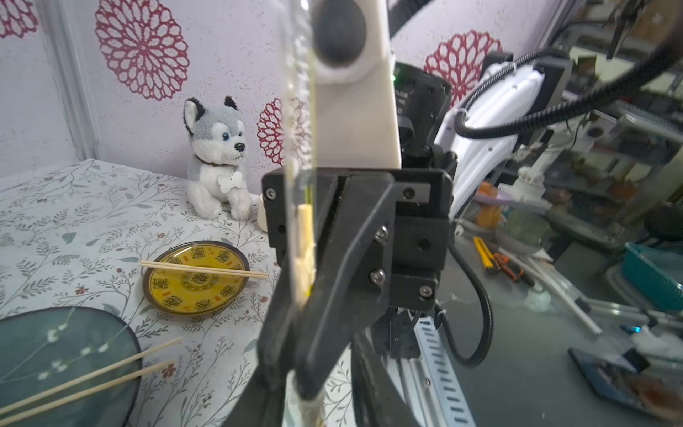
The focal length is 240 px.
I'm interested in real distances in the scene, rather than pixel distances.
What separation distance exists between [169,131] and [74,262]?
375 millimetres

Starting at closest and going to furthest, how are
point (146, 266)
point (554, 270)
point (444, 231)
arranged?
1. point (444, 231)
2. point (146, 266)
3. point (554, 270)

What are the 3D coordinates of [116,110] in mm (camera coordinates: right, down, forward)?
(-536, -244, 617)

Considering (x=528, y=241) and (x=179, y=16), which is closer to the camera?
(x=179, y=16)

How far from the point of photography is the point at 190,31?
531 millimetres

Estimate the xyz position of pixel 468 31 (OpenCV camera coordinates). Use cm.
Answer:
(30.3, -35.4, 50.3)

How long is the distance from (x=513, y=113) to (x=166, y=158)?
76.6 centimetres

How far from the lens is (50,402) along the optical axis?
0.223 metres

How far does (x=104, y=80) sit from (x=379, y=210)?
80.7cm

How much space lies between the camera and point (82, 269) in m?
0.369

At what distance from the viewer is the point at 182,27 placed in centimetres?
52.9

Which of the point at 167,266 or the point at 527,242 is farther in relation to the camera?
the point at 527,242

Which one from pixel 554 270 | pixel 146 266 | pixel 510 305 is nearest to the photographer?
pixel 146 266

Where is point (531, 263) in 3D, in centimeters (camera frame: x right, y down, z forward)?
(55.6, 13.2, 64.0)

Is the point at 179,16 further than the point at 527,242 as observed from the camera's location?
No

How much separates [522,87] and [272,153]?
0.521m

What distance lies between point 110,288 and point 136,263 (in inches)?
2.04

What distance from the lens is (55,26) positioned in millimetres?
517

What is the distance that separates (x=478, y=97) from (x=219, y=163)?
1.456 feet

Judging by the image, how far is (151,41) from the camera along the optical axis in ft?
1.785

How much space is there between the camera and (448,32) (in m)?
0.505

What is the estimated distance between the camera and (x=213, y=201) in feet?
1.715

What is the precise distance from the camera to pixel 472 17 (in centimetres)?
49.3
